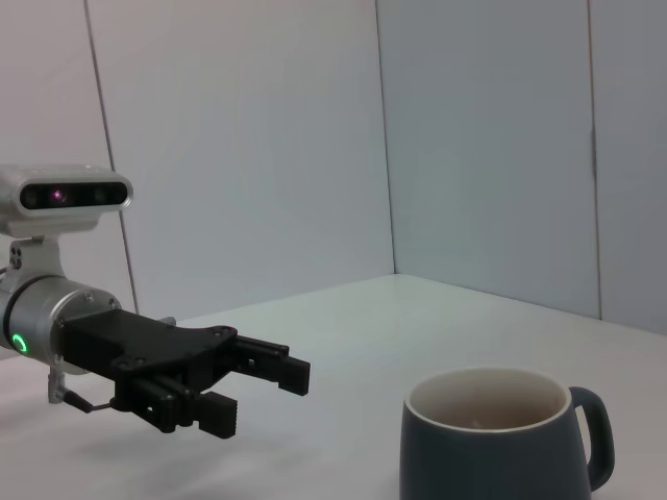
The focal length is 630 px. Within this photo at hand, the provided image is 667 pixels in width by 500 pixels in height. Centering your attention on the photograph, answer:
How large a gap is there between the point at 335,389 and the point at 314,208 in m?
0.41

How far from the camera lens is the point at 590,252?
670 millimetres

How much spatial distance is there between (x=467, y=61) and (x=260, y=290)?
16.33 inches

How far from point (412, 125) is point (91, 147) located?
43.0 centimetres

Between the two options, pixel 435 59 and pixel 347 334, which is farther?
pixel 435 59

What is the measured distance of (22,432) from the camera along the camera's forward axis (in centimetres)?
53.0

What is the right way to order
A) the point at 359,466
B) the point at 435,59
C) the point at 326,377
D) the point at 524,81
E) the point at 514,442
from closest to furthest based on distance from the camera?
the point at 514,442 < the point at 359,466 < the point at 326,377 < the point at 524,81 < the point at 435,59

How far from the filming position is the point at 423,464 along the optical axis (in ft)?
0.96

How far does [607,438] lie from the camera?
1.121 feet

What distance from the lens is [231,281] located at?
2.885 feet

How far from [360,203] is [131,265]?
1.135 ft

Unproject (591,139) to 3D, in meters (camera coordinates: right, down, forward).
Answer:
(0.253, -0.114, 0.642)

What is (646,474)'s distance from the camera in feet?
1.25

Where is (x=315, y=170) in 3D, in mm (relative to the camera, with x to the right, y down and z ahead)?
(-37, -118, 917)

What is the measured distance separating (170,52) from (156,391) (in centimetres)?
57.7

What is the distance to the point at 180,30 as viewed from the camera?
795 millimetres

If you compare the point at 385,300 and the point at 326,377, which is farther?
the point at 385,300

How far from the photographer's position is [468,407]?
335mm

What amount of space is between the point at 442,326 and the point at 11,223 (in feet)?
1.54

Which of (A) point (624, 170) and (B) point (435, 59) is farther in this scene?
(B) point (435, 59)

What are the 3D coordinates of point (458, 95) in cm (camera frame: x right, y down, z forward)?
(15.0, -19.9, 80.7)

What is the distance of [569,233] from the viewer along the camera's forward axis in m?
0.69

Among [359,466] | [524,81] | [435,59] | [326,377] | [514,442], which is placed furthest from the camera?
[435,59]
